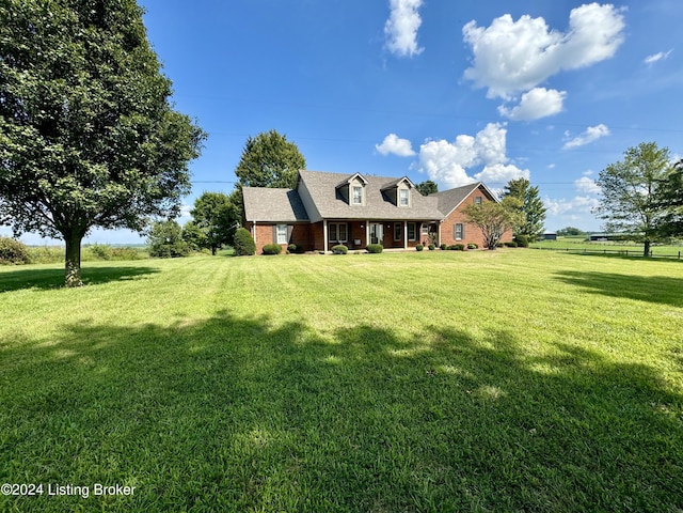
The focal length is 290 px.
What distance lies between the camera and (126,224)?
403 inches

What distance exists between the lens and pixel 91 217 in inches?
364

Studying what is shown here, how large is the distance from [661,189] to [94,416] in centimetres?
3058

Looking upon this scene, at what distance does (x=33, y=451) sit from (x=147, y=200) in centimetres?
921

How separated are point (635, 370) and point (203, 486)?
14.4 feet

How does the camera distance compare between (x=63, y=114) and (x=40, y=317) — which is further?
(x=63, y=114)

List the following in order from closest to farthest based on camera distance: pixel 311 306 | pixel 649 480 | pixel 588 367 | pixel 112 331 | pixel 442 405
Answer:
pixel 649 480 < pixel 442 405 < pixel 588 367 < pixel 112 331 < pixel 311 306

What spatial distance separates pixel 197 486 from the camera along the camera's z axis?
1854 millimetres

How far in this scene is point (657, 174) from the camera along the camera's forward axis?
77.5ft

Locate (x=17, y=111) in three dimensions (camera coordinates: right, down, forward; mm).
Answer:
(-8217, -3668, 7328)

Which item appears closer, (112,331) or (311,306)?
(112,331)

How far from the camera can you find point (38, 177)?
7.29 meters

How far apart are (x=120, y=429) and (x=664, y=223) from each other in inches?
1189

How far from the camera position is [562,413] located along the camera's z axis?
2.51 metres

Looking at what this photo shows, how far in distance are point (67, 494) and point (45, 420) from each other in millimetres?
1092

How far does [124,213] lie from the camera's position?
31.4 ft

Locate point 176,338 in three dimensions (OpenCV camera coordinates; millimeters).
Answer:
(-2526, 1251, 4426)

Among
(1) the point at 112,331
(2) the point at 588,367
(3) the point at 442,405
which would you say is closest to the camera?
(3) the point at 442,405

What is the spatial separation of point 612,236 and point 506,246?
31.8 feet

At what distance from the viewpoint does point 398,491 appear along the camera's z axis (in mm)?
1808

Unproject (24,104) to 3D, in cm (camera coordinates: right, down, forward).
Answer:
(-744, -357, 677)

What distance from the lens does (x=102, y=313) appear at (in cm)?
582

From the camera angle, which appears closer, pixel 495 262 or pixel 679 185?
pixel 495 262
